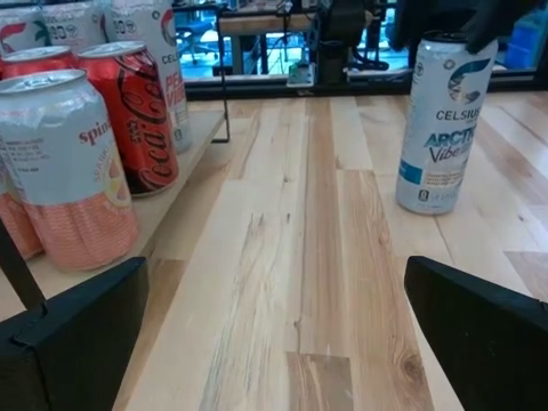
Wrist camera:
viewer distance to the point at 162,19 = 35.8 cm
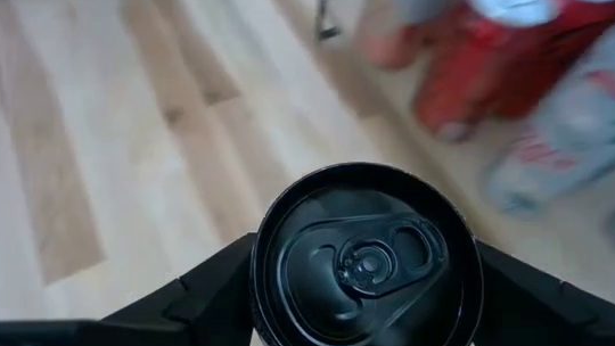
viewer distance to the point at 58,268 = 30.4 cm
